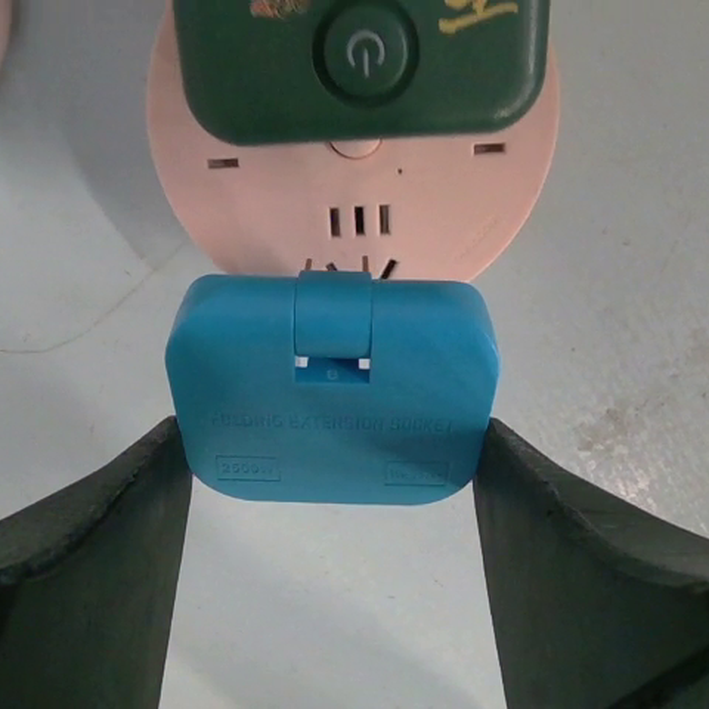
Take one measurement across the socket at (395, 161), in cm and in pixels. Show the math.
Actual size ~ 10.0 cm
Endpoints: (147, 132), (543, 179)
Size in the image = sqrt((543 - 147)**2 + (179 - 132)**2) = 399 px
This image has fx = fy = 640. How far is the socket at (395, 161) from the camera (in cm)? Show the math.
Depth = focal length * actual size / size in the image = 640 * 10.0 / 399 = 16.0 cm
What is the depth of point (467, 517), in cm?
24.5
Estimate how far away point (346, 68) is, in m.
0.094
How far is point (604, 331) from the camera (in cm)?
21.4
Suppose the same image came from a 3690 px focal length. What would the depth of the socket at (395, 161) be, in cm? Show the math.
Depth = focal length * actual size / size in the image = 3690 * 10.0 / 399 = 92.5 cm
